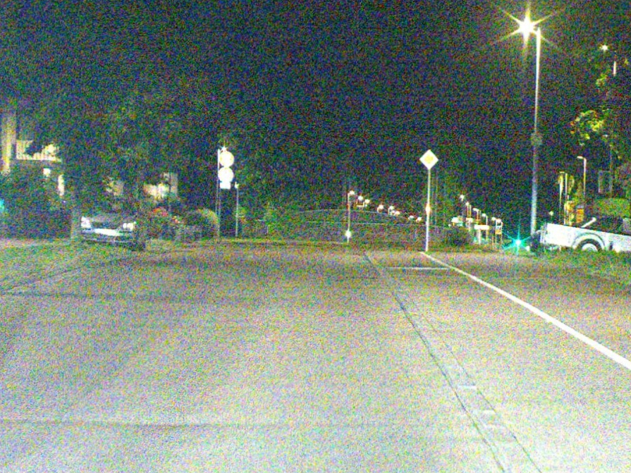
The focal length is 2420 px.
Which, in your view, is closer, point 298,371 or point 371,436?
point 371,436

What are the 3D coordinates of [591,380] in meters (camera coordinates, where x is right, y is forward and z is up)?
(2.15, 18.82, -1.12)

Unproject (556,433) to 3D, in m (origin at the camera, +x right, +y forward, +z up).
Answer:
(1.47, 14.72, -1.20)

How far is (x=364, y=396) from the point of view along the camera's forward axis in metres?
17.7

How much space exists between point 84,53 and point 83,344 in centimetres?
3189

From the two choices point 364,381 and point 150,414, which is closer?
point 150,414

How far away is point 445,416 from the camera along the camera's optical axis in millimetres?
16350

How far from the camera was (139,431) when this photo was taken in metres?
15.2

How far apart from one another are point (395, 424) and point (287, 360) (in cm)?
570

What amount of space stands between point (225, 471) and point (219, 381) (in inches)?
236

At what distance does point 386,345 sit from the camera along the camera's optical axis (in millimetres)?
23427

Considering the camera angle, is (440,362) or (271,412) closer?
(271,412)

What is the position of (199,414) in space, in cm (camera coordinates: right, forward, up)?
(-77, 1619, -119)

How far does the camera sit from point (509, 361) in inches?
816

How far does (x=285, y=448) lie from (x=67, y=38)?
1640 inches

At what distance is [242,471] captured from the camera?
1298 centimetres

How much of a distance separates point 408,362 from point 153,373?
2545 millimetres

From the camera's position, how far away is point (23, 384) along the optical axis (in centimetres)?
1844

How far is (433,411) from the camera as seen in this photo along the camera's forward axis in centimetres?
1657

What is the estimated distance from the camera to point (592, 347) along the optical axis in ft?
75.1

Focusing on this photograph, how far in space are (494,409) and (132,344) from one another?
7593 mm

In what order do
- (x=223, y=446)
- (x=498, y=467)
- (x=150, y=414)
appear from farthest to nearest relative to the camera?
(x=150, y=414)
(x=223, y=446)
(x=498, y=467)

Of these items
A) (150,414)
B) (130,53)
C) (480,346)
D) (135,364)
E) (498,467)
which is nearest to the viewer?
(498,467)
